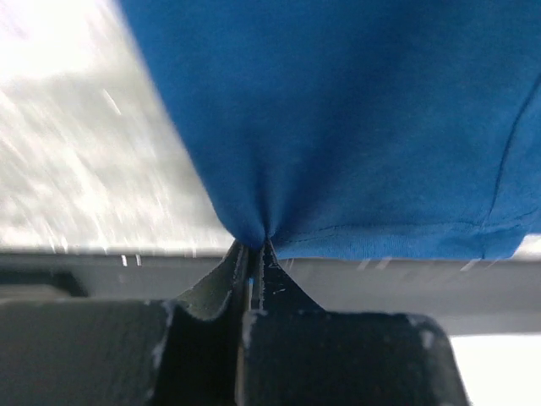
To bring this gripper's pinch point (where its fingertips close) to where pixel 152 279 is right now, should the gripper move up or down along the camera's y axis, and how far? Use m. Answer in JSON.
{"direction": "down", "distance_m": 0.021}

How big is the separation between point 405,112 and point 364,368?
0.09 meters

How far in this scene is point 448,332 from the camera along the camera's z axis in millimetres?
273

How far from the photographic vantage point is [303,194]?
0.13 m

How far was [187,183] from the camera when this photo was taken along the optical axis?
123 mm

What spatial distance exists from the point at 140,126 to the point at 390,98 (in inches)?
3.02

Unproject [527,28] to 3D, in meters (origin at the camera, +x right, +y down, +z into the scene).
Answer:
(0.067, -0.046, 0.085)

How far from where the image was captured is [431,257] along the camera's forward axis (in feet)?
0.54

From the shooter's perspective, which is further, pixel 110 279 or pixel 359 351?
pixel 110 279

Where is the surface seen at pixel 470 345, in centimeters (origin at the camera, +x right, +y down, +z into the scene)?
(19.0, 13.2, 30.9)

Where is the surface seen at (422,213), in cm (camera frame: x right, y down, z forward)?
(6.6, 0.4, 14.1)

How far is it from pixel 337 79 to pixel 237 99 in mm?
30

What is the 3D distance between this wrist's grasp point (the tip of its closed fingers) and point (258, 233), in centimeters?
1.2

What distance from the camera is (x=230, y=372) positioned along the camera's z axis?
6.0 cm

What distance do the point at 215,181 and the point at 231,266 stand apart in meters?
0.03

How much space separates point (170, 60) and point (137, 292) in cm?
13.7

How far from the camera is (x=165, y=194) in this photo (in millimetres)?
126

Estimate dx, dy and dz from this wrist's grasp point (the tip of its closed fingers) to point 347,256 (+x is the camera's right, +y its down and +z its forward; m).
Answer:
(0.042, 0.006, 0.005)

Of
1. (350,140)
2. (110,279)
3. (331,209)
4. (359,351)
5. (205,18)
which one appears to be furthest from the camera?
(110,279)

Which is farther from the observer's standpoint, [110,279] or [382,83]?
[110,279]

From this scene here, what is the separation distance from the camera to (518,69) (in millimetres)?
94

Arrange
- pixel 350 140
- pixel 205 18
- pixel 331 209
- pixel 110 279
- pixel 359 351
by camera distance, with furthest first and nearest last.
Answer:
pixel 110 279 → pixel 331 209 → pixel 350 140 → pixel 205 18 → pixel 359 351

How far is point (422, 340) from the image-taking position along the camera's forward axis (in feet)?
0.10

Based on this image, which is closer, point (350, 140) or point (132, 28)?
point (132, 28)

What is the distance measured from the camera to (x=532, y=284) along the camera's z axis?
0.703 ft

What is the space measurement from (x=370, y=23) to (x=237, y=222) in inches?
3.35

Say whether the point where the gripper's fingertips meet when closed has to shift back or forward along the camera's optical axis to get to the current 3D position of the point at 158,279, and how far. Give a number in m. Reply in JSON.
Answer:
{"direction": "forward", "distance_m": 0.024}
